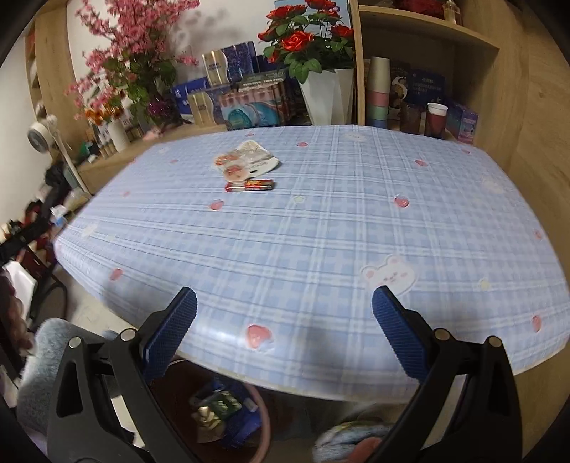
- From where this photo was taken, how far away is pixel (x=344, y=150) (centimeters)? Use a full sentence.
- Measured from the camera, pixel (x=344, y=150) is 43.9 cm away.
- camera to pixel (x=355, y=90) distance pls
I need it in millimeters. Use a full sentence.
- The estimated depth of pixel (x=355, y=90) from the camera is 520 mm.
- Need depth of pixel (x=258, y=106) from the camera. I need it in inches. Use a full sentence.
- The distance between the lens and pixel (x=258, y=106) is 22.8 in.
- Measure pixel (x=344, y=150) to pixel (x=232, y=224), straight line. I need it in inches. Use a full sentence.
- The Euclidean distance from pixel (x=344, y=150) to pixel (x=232, y=224) measures 11.4 in.
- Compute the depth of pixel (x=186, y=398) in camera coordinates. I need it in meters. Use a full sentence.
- From the viewpoint of this photo, pixel (x=186, y=398) is 0.351 m away.
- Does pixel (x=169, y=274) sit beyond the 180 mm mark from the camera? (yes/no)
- Yes.
